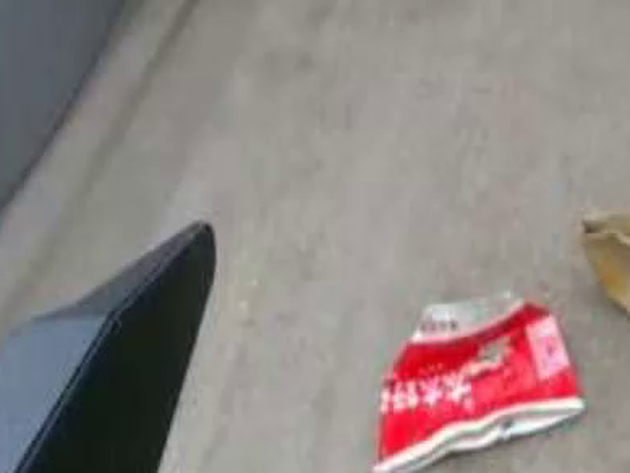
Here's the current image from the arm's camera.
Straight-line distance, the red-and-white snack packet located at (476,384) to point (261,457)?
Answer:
199 mm.
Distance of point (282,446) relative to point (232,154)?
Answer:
413 mm.
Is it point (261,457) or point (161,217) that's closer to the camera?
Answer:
Point (261,457).
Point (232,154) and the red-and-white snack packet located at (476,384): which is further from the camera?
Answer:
Point (232,154).
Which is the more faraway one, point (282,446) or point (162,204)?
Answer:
Point (162,204).
